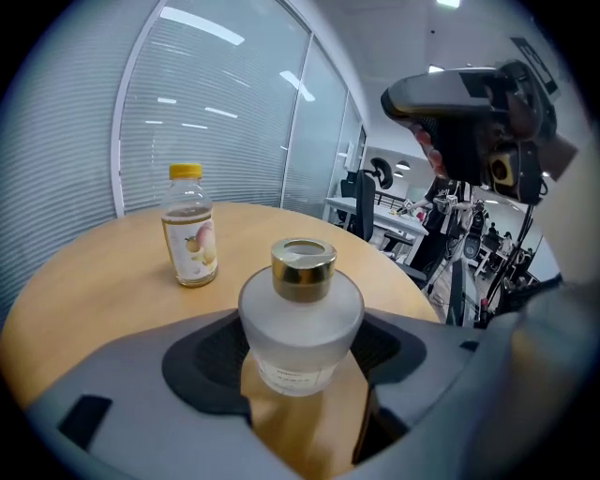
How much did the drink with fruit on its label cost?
I can't tell its price from the photo.
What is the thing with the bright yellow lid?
A bottle of drink.
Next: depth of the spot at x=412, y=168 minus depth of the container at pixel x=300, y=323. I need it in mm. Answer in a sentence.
Along the depth axis, the spot at x=412, y=168 lies beyond the container at pixel x=300, y=323 by 3286 mm.
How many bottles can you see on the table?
There are two bottles on the table.
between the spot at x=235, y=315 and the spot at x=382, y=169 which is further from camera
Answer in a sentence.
Of the spot at x=235, y=315 and the spot at x=382, y=169, the one farther from the camera is the spot at x=382, y=169.
